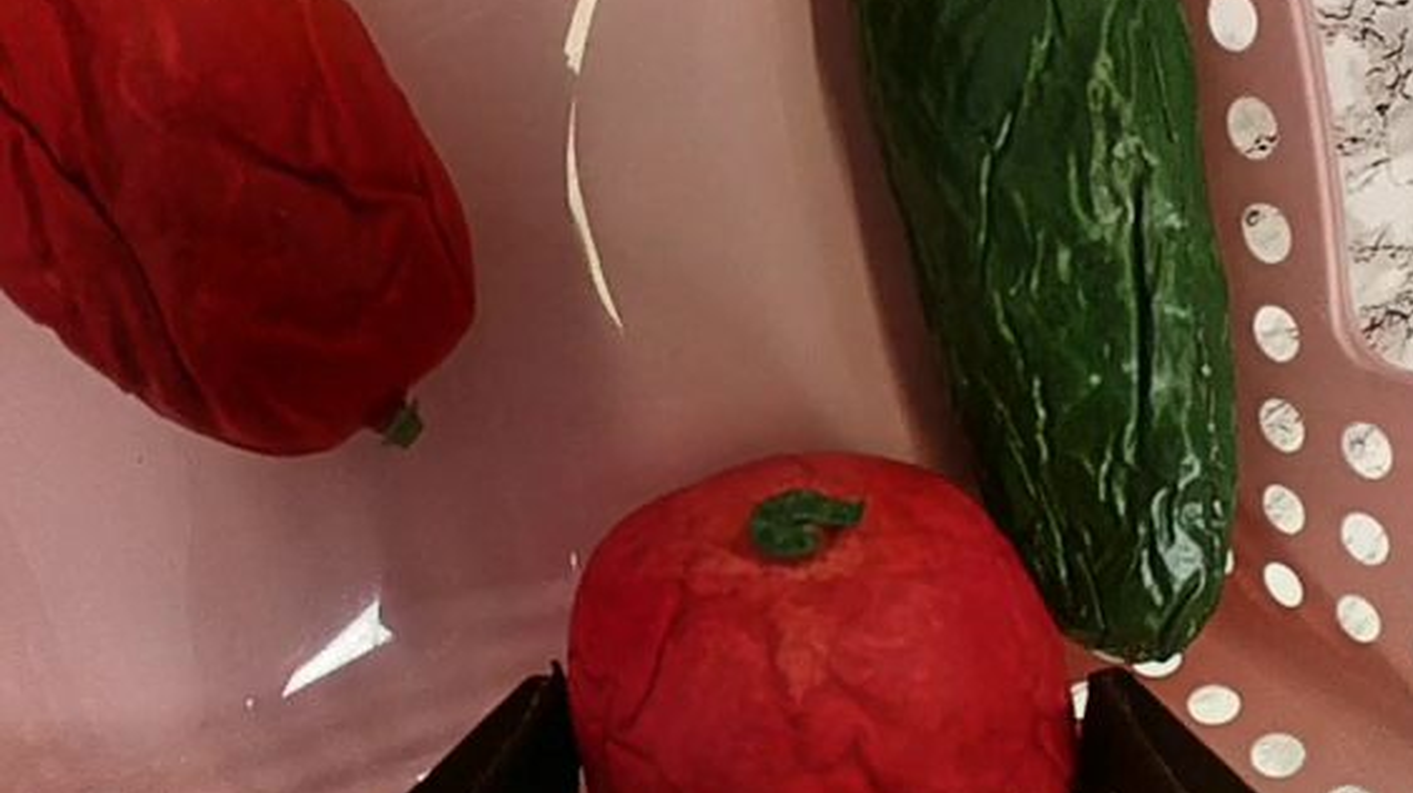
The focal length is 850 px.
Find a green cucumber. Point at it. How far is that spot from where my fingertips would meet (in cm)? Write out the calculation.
Where the fingertips would meet: at (827, 720), depth: about 9.3 cm
Green cucumber: at (1030, 164), depth: about 9.3 cm
Forward = object depth - fingertip depth = 9.3 - 9.3 = 0.0 cm
Right of the fingertips: about 2.3 cm
Down from the fingertips: about -6.6 cm
Distance = sqrt(forward^2 + right^2 + down^2) = sqrt(0.0^2 + 2.3^2 + (-6.6)^2) = 7.0 cm
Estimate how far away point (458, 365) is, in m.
0.108
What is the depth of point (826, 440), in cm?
12.7
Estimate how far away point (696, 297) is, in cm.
11.6
